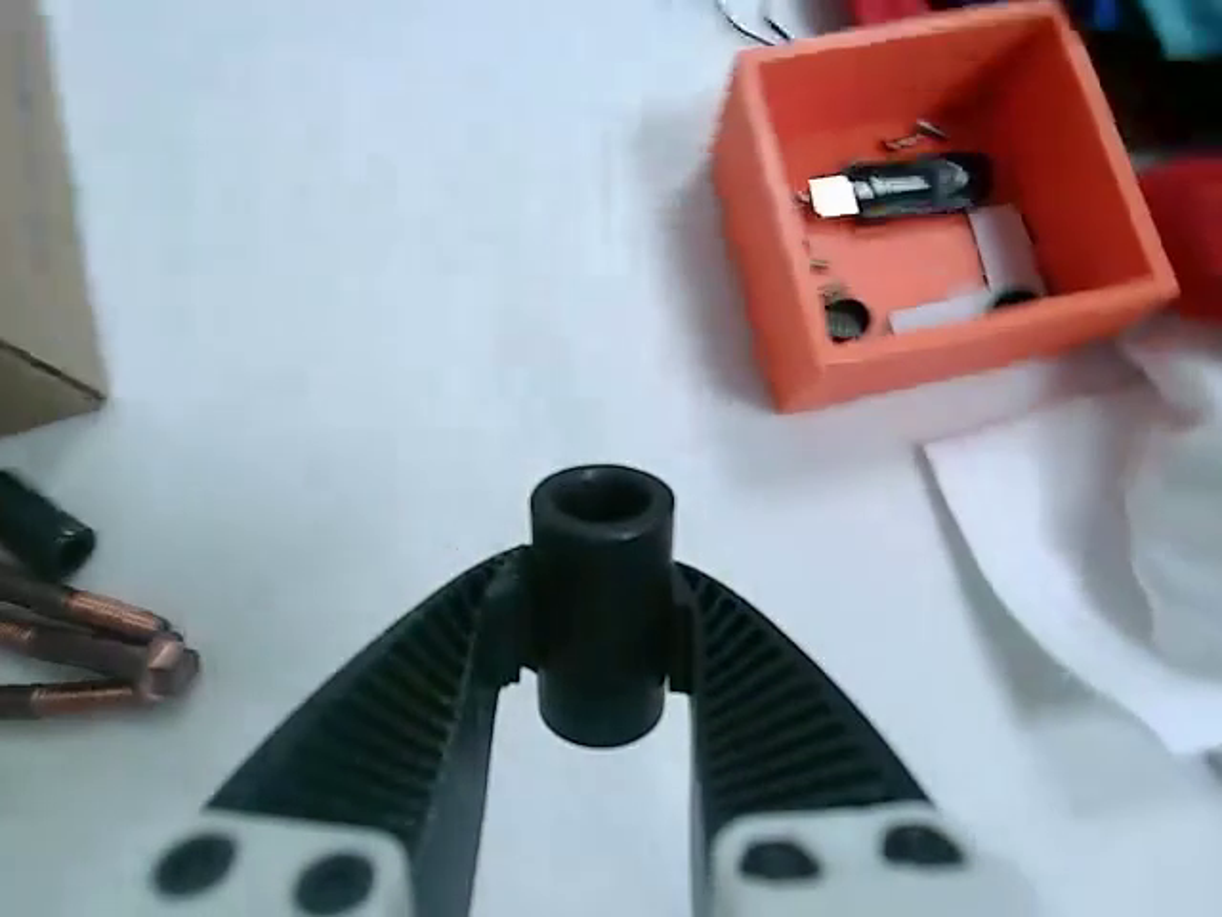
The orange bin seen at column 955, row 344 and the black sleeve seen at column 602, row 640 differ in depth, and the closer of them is the black sleeve.
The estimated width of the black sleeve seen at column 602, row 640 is 2.3 centimetres.
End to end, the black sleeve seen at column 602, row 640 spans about 4.3 centimetres.
